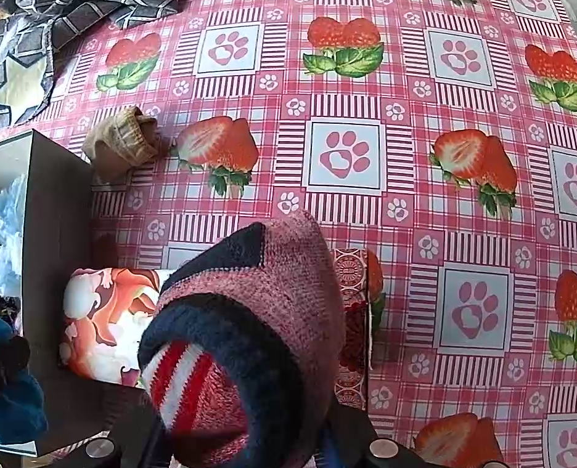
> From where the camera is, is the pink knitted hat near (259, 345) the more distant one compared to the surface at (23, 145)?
No
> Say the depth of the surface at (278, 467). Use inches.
Around 3.0 inches
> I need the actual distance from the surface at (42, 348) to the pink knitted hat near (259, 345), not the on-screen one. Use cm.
Around 26.3 centimetres
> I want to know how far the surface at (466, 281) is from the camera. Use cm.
Around 29.6 centimetres
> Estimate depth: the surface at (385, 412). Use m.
Around 0.280 metres
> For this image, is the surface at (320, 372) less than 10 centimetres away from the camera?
Yes
